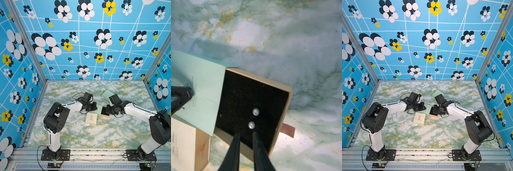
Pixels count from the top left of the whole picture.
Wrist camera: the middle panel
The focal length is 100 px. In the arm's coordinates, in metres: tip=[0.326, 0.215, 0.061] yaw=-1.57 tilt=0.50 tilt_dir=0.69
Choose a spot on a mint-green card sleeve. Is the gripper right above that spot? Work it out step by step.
Mint-green card sleeve: pixel (198, 82)
Where the gripper would land: (251, 125)
Error right in the picture ≈ -0.072 m
Error up in the picture ≈ 0.049 m
Picture right, in the arm's axes = (cos(yaw), sin(yaw)) = (cos(-1.57), sin(-1.57)) = (0.001, -1.000)
Picture up, in the arm's axes = (-sin(yaw), cos(yaw)) = (1.000, 0.001)
Move = error right × picture right + error up × picture up = -0.072 × (0.001, -1.000) + 0.049 × (1.000, 0.001) = (0.049, 0.072) m
Target = tip + move = (0.326, 0.215) + (0.049, 0.072) = (0.375, 0.287) m
Distance to move = √(0.049² + 0.072²) = 0.087 m
Lined up (within 0.02 m)? 0.087 ≥ 0.02, so no
